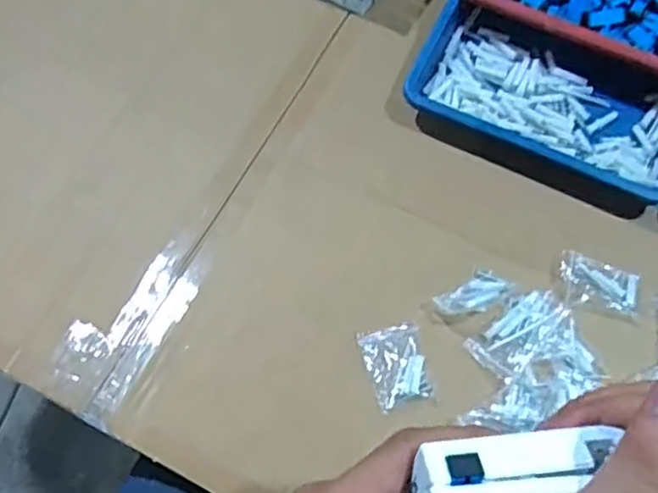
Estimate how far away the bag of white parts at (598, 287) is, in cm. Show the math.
Edge pixels: (557, 270), (637, 299)
Actual size ≈ 6.8 cm
Apparent size = sqrt((637 - 557)^2 + (299 - 270)^2) = 85 px
Focal length ≈ 660 px
Distance = focal length * actual size / apparent size = 660 * 6.8 / 85 = 52.8 cm
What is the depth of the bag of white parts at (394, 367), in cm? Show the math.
Edge pixels: (384, 328), (403, 402)
Actual size ≈ 5.8 cm
Apparent size = sqrt((403 - 384)^2 + (402 - 328)^2) = 76 px
Distance = focal length * actual size / apparent size = 660 * 5.8 / 76 = 50.4 cm
